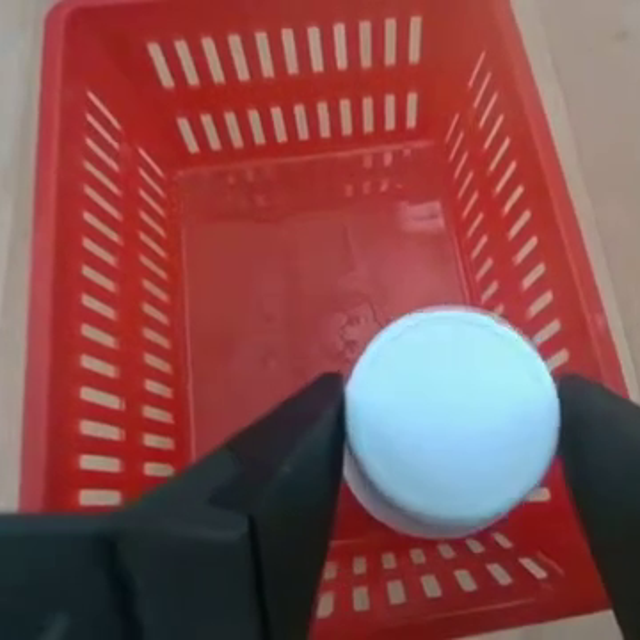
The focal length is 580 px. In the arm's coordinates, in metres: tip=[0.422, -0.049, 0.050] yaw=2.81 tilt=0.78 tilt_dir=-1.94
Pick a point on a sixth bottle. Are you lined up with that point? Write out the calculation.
Sixth bottle: pixel (452, 418)
Where the gripper would land, going straight down: (449, 417)
Error right in the picture ≈ -0.002 m
Error up in the picture ≈ -0.005 m
Picture right, in the arm's axes = (cos(yaw), sin(yaw)) = (cos(2.81), sin(2.81)) = (-0.946, 0.326)
Picture up, in the arm's axes = (-sin(yaw), cos(yaw)) = (-0.326, -0.946)
Move = error right × picture right + error up × picture up = -0.002 × (-0.946, 0.326) + (-0.005) × (-0.326, -0.946) = (0.004, 0.004) m
Target = tip + move = (0.422, -0.049) + (0.004, 0.004) = (0.426, -0.045) m
Length of the move = √(0.004² + 0.004²) = 0.006 m
Lined up (within 0.02 m)? 0.006 < 0.02, so yes
